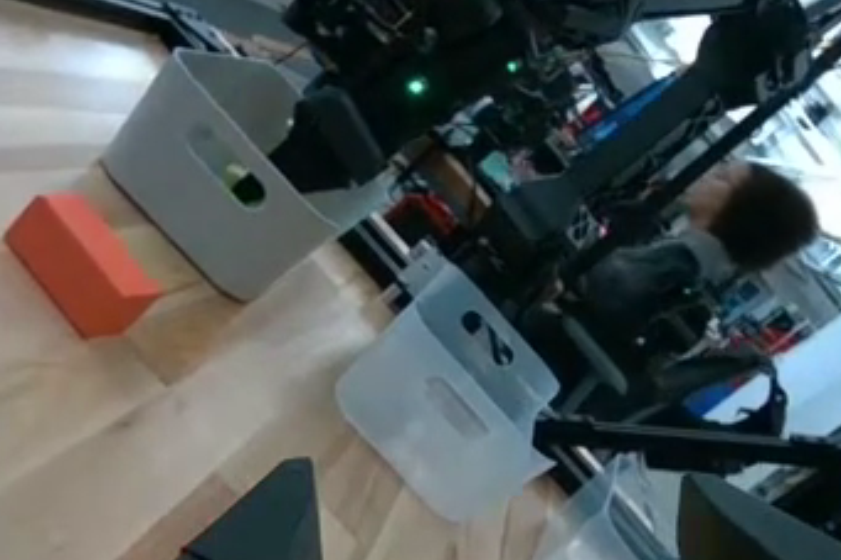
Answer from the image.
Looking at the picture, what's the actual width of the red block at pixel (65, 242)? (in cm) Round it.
Looks like 4 centimetres.
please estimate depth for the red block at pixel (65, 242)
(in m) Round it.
Roughly 0.35 metres from the viewpoint.
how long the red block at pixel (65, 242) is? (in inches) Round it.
Maybe 3 inches.
